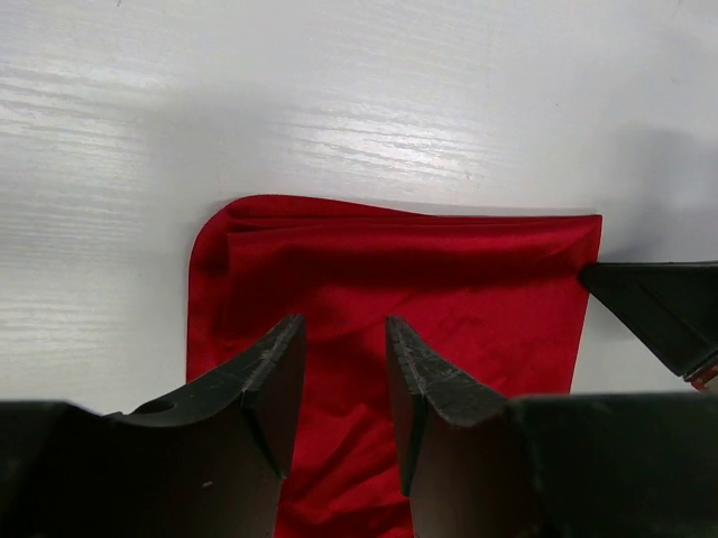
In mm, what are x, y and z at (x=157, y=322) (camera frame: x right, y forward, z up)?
(-95, 202, -22)

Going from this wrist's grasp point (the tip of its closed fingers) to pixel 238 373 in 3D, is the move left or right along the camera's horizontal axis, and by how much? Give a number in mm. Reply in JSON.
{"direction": "left", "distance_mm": 21}

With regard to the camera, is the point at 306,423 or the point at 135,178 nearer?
the point at 135,178

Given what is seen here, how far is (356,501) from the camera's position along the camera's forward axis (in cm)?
27.6

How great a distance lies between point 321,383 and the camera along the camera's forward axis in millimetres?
238

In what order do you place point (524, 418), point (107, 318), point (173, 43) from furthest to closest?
point (107, 318) > point (173, 43) > point (524, 418)

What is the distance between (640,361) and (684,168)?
149 millimetres

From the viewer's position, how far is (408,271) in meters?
0.235

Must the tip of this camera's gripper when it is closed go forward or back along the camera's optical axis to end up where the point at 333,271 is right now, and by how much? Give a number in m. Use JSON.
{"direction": "forward", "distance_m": 0.069}

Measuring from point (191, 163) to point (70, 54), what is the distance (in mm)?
56

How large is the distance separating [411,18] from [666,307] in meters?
0.210

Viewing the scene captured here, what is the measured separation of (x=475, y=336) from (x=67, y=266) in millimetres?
215

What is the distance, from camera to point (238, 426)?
0.246ft

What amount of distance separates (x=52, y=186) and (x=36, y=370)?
0.265 ft

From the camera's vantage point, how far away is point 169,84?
0.177 meters

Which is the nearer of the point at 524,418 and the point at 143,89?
the point at 524,418

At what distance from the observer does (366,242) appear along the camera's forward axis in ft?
0.722

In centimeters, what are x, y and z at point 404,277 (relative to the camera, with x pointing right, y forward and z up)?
(2.3, 23.6, -0.1)

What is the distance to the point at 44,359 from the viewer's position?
189 millimetres

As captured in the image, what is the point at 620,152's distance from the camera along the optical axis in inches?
10.85

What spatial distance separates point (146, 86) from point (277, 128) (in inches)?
2.14

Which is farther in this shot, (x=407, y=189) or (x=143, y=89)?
(x=407, y=189)

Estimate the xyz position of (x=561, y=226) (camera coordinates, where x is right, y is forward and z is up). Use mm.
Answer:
(122, 267, 30)

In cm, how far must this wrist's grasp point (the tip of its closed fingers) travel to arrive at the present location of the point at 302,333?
1.5

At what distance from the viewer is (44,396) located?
0.193 meters

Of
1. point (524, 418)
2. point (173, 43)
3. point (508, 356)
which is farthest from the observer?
point (508, 356)

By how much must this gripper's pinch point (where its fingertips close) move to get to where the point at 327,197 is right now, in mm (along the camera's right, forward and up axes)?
(-11, 65, 54)
